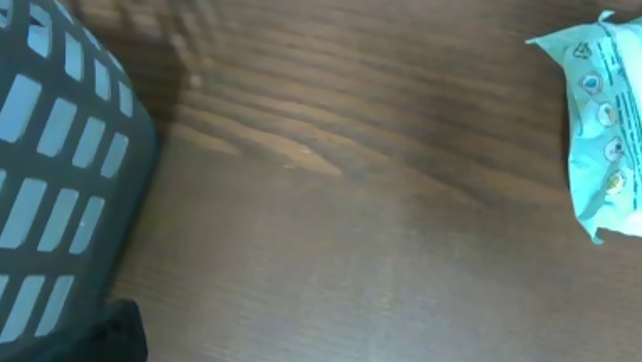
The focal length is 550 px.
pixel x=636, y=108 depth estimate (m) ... 0.235
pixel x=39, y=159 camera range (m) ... 0.223
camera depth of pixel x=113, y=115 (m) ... 0.266
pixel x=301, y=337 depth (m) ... 0.289
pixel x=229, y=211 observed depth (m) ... 0.314
